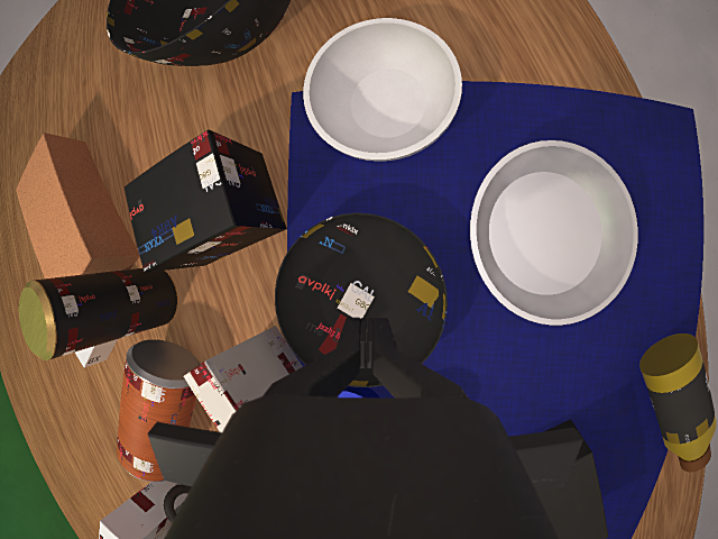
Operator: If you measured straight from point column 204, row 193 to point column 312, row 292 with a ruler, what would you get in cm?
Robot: roughly 10.2 cm
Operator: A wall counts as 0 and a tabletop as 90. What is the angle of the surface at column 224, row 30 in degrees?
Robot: roughly 8 deg
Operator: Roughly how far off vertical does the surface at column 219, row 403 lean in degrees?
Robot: roughly 90 deg
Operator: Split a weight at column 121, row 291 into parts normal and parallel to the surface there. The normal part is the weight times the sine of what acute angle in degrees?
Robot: roughly 0 deg
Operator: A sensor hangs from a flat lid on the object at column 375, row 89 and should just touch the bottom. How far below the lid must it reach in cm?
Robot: roughly 3.3 cm
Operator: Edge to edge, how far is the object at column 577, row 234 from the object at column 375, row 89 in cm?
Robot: roughly 3.5 cm
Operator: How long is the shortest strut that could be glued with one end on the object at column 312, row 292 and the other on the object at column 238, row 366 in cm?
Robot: roughly 1.6 cm
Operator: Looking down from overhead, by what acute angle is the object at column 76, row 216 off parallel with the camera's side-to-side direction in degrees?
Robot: roughly 51 deg
